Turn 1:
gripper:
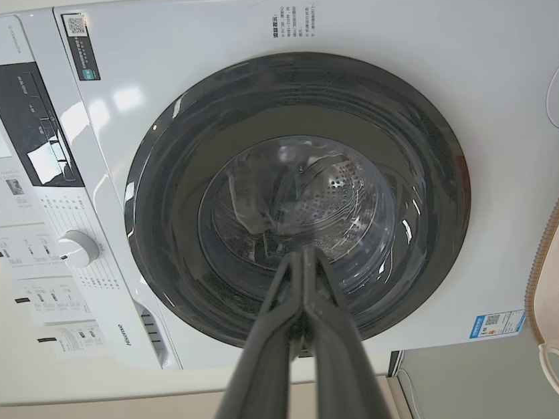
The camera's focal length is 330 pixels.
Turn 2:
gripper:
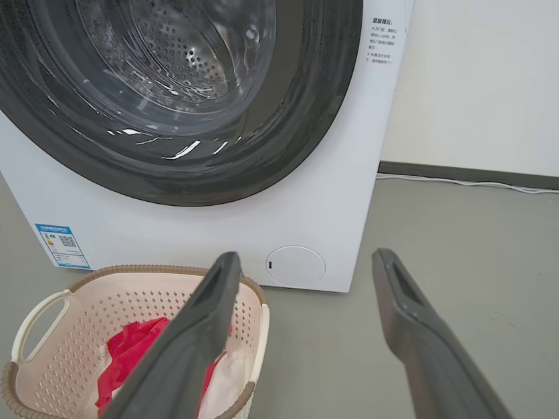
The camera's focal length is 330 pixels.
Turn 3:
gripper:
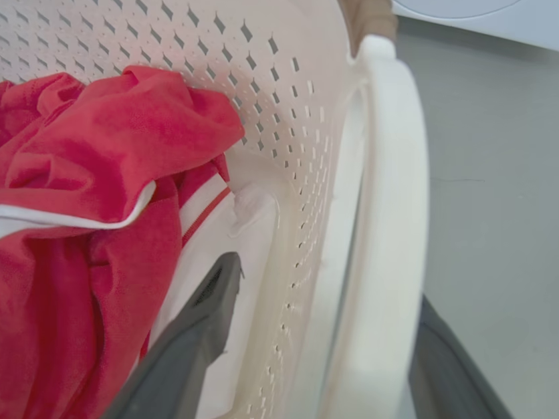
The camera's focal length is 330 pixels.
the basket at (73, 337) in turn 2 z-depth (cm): 48.6
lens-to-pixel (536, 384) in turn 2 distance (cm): 49.6
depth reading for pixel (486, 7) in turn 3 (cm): 17.1
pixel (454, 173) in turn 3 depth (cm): 20.1
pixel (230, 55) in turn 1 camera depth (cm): 36.5
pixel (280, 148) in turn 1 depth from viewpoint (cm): 44.7
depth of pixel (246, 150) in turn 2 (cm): 44.7
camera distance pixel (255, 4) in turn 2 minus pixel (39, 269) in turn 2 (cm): -34.4
